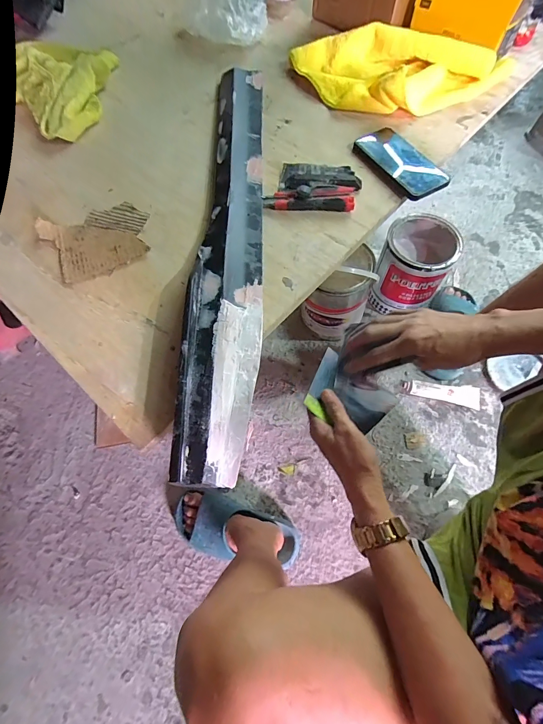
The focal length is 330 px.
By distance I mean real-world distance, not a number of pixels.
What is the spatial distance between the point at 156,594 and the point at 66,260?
653 mm

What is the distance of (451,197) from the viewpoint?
3.450 feet

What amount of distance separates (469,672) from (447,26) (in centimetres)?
103.9

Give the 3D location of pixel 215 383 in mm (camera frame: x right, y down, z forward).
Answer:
(-64, 24, 373)

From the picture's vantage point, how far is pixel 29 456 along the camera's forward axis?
80.3cm

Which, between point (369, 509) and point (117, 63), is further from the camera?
point (117, 63)

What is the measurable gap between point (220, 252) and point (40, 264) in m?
0.271

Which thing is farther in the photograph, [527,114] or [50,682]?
[527,114]

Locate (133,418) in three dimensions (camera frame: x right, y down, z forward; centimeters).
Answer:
(-16.2, 6.7, 38.6)

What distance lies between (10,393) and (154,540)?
1.834 feet

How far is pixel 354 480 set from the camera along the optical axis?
13.90 inches

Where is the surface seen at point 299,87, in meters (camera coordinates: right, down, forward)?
(0.056, -0.546, 0.655)

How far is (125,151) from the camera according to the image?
0.577m

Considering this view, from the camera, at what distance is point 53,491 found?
0.765 meters

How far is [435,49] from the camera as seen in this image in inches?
23.98

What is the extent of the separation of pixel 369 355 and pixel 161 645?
68.9 cm

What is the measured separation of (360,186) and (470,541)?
1.742ft

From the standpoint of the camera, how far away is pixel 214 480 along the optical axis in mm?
332

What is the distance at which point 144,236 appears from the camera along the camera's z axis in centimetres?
50.4

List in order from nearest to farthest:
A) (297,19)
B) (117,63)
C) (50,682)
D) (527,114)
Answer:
(50,682)
(117,63)
(297,19)
(527,114)

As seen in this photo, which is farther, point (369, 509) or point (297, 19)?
point (297, 19)

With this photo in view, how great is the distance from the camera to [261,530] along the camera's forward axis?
24.66 inches

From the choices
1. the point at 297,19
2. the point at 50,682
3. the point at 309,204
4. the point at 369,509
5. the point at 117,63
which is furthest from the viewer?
the point at 297,19
